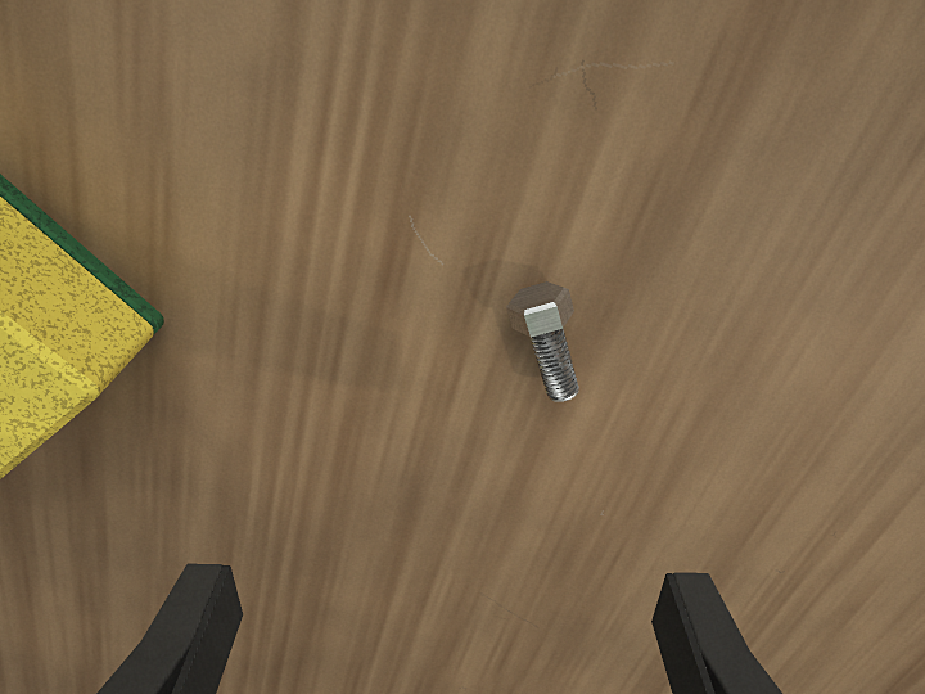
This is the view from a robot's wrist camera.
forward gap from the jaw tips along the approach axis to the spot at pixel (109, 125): 6.9 cm
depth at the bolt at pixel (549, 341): 17.0 cm
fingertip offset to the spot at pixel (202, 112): left: 6.2 cm, up: 9.3 cm, forward: 6.9 cm
